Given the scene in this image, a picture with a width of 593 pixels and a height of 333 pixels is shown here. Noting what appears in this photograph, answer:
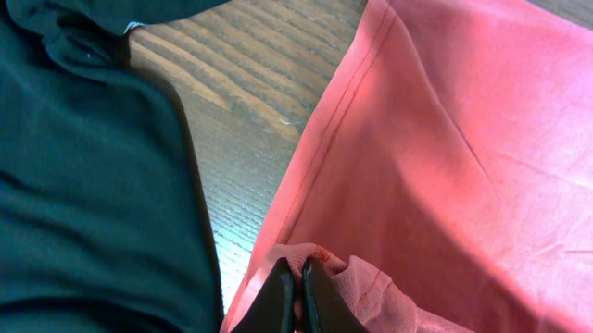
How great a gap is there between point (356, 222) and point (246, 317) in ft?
0.45

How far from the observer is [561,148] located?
0.615 ft

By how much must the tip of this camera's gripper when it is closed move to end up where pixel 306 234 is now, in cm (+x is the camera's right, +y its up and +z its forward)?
(0.6, -0.8, 9.2)

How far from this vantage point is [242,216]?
0.19 m

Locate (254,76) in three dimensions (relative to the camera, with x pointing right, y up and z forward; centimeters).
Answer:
(-2.8, 5.9, 19.5)

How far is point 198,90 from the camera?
0.20 meters

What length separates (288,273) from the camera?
8.0 centimetres

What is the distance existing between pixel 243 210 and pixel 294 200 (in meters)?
0.03

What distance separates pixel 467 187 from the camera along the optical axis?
18.8cm

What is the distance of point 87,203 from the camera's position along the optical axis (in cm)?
18.6

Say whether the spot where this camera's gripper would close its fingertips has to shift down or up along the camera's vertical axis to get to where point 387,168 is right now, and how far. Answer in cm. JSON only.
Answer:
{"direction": "up", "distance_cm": 3.2}

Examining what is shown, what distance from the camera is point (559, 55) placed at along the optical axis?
19.0cm

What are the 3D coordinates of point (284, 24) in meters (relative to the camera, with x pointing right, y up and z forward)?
(-0.009, 0.093, 0.196)

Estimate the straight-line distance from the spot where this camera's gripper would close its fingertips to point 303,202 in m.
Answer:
0.09

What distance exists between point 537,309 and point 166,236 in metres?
0.23

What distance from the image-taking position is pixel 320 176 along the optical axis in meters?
0.19

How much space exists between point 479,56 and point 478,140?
2.14 inches

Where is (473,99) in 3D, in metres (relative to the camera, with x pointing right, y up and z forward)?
(0.113, 0.043, 0.192)

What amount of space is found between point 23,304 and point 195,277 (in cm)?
10.4

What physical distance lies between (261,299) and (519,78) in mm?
213

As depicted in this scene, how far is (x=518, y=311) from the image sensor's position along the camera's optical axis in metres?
0.18

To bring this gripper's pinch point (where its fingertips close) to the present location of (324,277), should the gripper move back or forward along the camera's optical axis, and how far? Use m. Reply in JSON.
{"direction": "back", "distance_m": 0.019}
